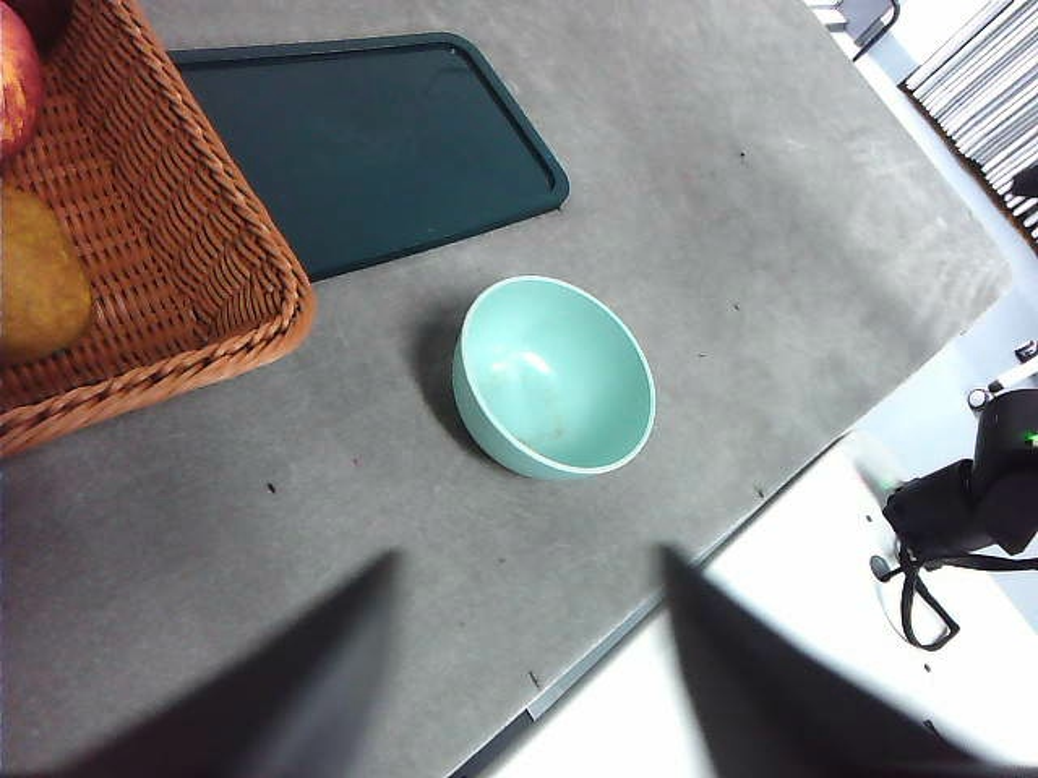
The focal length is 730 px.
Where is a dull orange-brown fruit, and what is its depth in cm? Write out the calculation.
Pixel: (44, 315)
Edges: (46, 205), (46, 355)
Apparent size = 355 - 205 = 150 px
True size ≈ 6.2 cm
Depth = focal length * true size / apparent size = 730 * 6.2 / 150 = 30.2 cm
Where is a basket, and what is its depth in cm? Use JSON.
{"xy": [203, 295], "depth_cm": 35.7}
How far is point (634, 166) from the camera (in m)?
0.61
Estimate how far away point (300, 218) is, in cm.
42.5
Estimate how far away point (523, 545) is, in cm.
40.0
